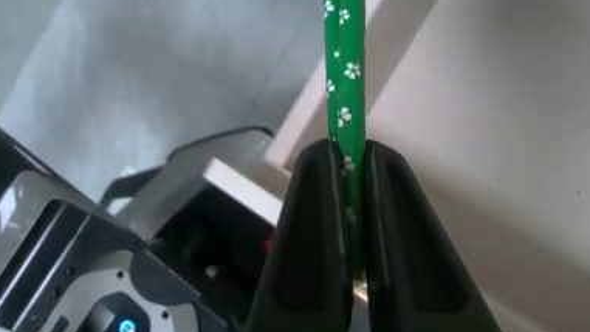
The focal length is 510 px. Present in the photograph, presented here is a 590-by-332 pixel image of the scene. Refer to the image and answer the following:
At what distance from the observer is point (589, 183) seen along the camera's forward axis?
1.452ft

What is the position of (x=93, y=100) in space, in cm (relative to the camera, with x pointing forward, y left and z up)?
(113.2, 44.6, 14.7)

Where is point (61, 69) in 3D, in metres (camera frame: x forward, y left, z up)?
(1.175, 0.538, 0.224)

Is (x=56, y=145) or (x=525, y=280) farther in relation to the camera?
(x=56, y=145)

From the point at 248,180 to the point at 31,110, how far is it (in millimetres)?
1045

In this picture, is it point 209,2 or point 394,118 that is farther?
point 209,2

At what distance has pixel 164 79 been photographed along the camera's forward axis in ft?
3.452

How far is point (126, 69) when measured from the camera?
43.14 inches

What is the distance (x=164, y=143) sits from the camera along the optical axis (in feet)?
3.448

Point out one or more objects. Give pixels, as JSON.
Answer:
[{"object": "chopsticks", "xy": [343, 48]}]

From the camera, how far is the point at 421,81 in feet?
1.626

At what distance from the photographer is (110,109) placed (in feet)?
3.647

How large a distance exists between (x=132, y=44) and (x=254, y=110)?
0.336m

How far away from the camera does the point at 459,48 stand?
484 millimetres

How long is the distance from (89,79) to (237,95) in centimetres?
38.6

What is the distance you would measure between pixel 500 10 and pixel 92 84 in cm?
92.8

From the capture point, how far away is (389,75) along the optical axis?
0.490 meters
